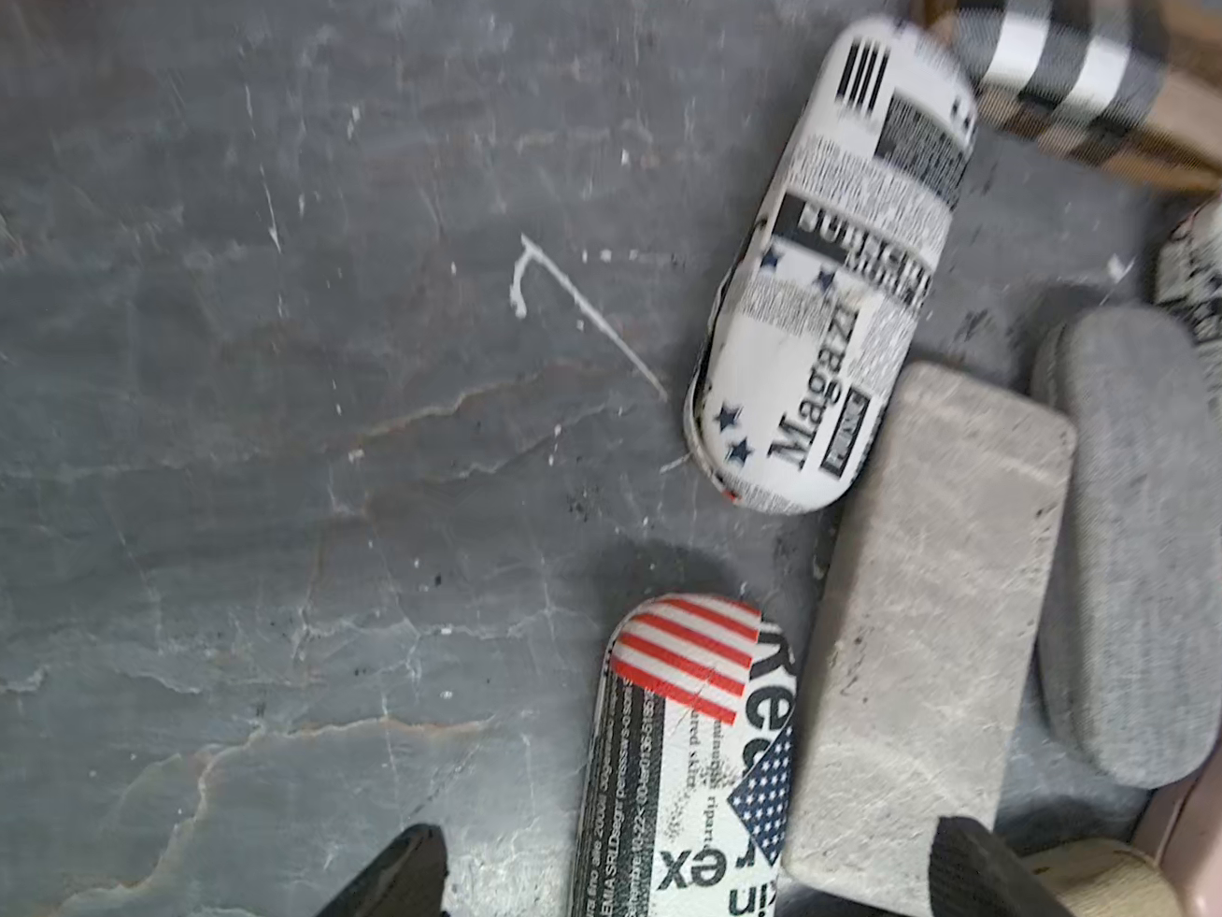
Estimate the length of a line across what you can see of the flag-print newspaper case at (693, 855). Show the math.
Real span ≈ 6.0 cm
Endpoints: (579, 839), (777, 867)
Span in pixels = sqrt((777 - 579)^2 + (867 - 839)^2) = 200 px
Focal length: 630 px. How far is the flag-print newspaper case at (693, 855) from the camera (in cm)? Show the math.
Distance from the camera = focal length * real span / span in pixels = 630 * 6.0 / 200 = 18.9 cm
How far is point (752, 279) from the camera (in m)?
0.198
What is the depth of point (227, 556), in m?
0.189
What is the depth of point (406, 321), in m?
0.203
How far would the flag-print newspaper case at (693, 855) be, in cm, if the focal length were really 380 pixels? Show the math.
Distance from the camera = focal length * real span / span in pixels = 380 * 6.0 / 200 = 11.4 cm
